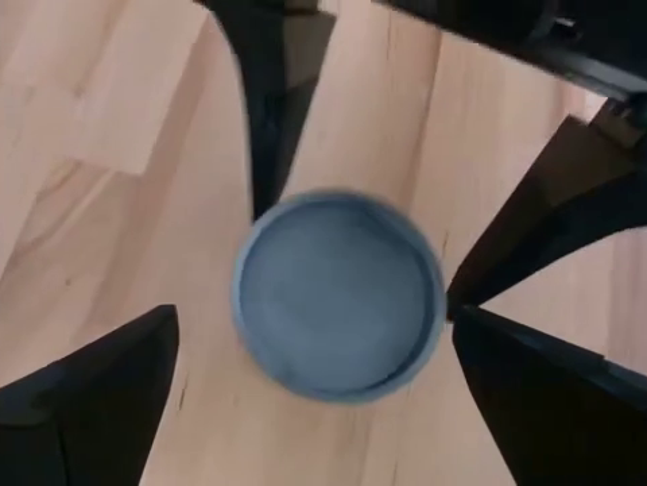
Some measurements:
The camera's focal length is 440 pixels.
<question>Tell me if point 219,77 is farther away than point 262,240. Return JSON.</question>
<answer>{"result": true}</answer>
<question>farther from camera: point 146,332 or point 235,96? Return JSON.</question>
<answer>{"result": "point 235,96"}</answer>
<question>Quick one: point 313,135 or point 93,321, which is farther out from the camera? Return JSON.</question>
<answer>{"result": "point 313,135"}</answer>
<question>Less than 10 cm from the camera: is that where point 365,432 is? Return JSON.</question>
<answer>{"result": false}</answer>
